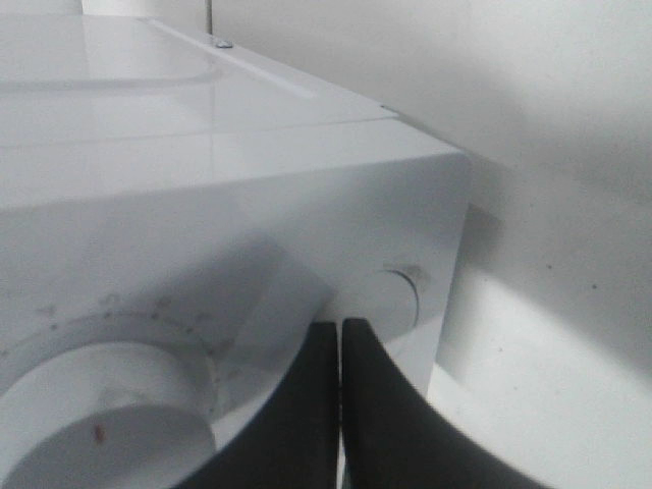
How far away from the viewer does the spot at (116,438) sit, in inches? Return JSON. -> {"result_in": 3.3}
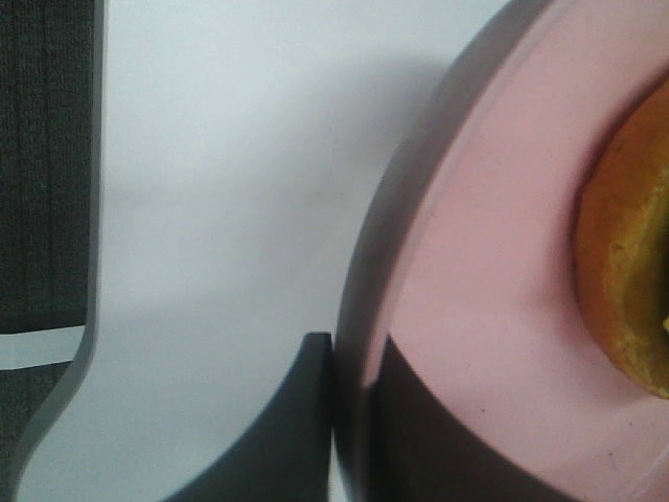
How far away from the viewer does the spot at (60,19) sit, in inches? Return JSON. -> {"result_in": 24.8}
